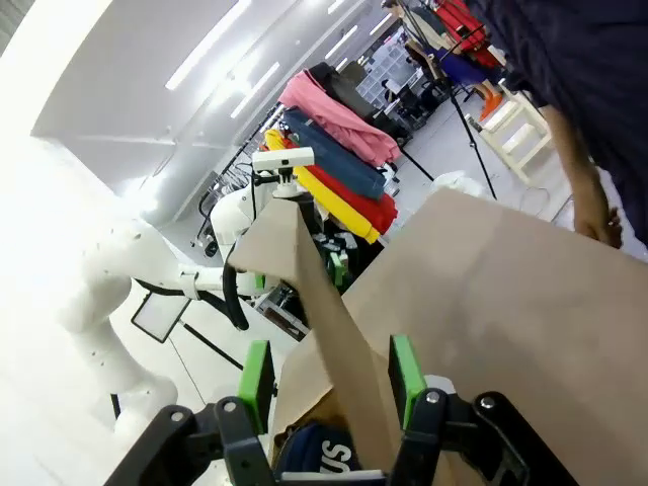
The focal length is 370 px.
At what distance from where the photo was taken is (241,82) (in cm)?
425.5

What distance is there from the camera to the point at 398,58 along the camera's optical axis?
17.220 ft

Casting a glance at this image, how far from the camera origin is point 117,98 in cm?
228.0

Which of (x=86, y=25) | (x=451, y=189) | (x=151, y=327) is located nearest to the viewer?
(x=451, y=189)

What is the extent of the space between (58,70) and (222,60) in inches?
85.25

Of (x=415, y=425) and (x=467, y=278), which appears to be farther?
(x=467, y=278)

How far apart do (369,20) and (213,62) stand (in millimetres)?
3134

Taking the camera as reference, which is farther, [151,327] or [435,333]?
[151,327]

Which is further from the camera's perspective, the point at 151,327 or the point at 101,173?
the point at 101,173

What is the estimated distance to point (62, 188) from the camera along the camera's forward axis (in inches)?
63.26

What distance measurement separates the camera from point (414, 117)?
18.843 feet

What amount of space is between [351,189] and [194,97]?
266.5 cm

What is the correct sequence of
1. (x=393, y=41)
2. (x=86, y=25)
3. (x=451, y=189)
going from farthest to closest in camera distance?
(x=393, y=41)
(x=86, y=25)
(x=451, y=189)

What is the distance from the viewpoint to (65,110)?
1.793m

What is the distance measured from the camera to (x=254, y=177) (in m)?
0.466

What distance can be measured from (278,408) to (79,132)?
2442 millimetres

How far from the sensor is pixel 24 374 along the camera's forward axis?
90.8 cm

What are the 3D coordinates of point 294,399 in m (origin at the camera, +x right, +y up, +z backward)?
(-0.062, -0.298, -0.696)

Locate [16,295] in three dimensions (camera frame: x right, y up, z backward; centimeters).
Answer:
(-112.3, -16.0, -99.1)

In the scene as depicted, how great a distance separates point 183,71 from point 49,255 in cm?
227.1

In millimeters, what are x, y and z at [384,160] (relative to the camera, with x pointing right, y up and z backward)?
(314, 481, -1889)

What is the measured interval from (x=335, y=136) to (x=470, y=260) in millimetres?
1519

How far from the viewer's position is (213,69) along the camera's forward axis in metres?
3.385
